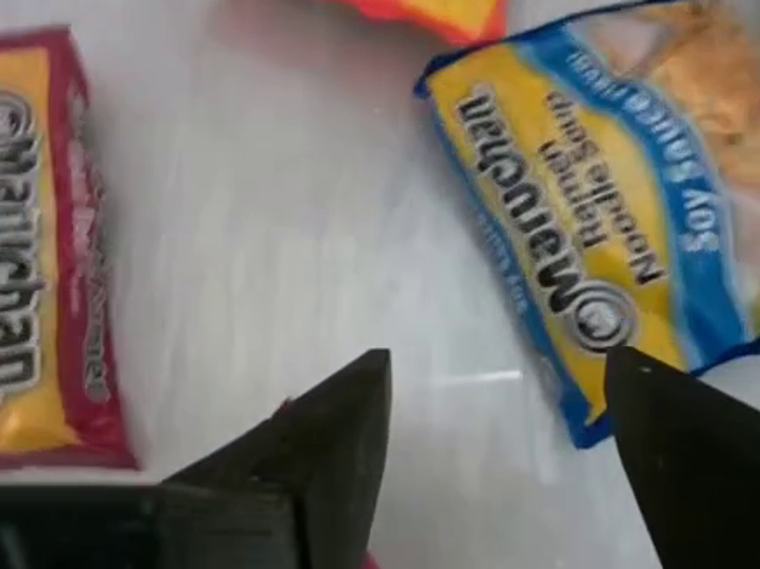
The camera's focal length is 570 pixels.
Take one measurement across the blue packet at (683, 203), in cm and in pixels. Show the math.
True size ≈ 12.4 cm
Endpoints: (588, 10), (755, 349)
Size in pixels = √((755 − 588)² + (349 − 10)²) = 378 px
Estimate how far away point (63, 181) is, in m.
0.167
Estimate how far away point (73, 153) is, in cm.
17.2
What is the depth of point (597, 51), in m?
0.187
